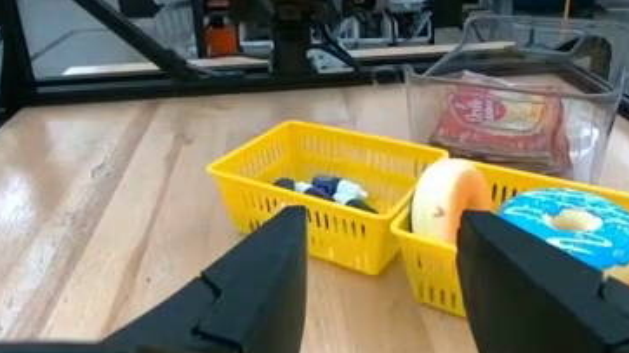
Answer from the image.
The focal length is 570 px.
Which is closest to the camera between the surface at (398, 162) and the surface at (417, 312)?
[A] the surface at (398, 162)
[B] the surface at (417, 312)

[B] the surface at (417, 312)

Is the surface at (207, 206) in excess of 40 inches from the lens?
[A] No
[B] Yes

[A] No

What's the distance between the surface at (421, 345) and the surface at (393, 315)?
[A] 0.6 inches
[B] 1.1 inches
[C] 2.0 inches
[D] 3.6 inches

[B] 1.1 inches

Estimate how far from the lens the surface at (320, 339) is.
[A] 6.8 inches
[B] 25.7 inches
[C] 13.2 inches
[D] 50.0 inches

[C] 13.2 inches

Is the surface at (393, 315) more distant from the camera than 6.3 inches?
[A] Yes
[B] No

[A] Yes

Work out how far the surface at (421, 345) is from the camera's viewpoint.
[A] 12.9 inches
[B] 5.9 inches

[A] 12.9 inches

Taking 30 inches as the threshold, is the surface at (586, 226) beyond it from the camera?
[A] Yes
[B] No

[B] No

